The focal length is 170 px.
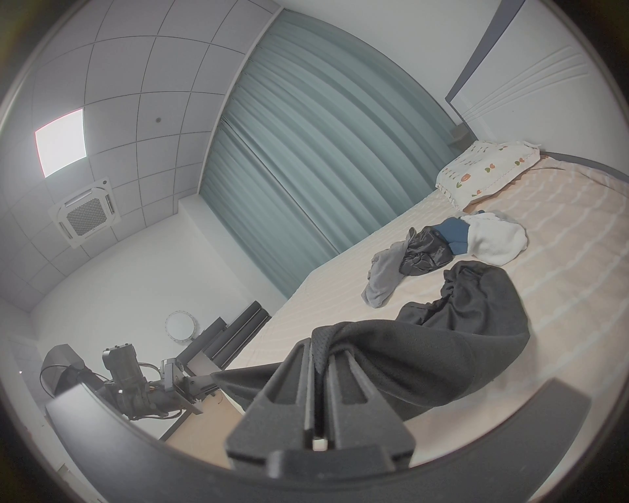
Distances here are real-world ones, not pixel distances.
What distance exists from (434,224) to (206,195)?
3.561 metres

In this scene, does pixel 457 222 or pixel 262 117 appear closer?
pixel 457 222

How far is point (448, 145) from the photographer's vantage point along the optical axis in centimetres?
101.6

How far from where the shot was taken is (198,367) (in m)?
1.861

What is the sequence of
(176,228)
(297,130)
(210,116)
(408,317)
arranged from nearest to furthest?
(408,317)
(297,130)
(210,116)
(176,228)

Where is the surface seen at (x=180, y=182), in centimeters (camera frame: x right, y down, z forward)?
(-228.7, -119.0, 231.5)

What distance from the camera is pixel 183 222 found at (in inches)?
112.00

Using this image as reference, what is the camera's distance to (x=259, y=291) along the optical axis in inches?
113.16

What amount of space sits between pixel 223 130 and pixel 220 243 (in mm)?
1862

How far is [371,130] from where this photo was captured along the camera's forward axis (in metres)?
1.245

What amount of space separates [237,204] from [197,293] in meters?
1.665

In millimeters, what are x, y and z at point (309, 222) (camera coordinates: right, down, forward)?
(-59, -359, 2027)

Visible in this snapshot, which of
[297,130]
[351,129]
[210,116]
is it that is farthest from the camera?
[210,116]

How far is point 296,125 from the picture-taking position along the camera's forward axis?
4.959 ft

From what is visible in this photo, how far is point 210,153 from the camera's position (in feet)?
7.489

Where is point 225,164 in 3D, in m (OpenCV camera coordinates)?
(-1.337, -1.325, 2.221)

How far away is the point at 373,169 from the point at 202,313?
3165 millimetres

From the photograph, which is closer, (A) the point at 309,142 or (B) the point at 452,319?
(B) the point at 452,319

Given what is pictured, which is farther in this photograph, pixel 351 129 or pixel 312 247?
pixel 312 247

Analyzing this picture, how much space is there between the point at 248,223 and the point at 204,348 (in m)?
2.027

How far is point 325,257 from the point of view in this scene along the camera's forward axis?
2172 millimetres

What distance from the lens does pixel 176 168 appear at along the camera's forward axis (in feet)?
6.567

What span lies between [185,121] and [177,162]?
0.707 meters
